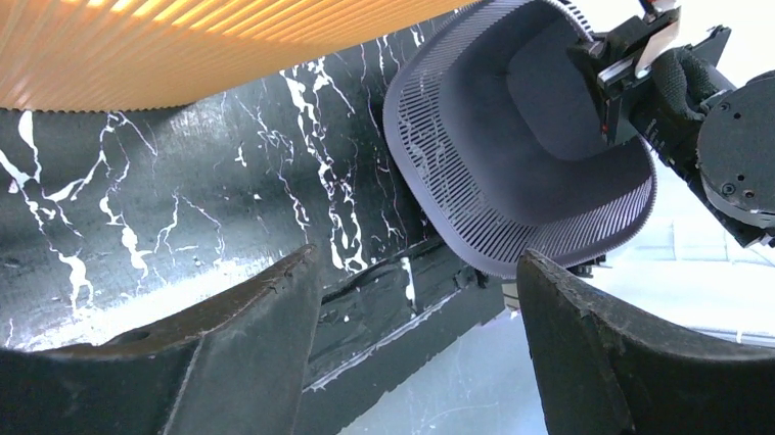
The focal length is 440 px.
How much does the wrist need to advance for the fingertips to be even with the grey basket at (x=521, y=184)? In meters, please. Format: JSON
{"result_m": 0.269}
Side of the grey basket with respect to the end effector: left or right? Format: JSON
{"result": "right"}
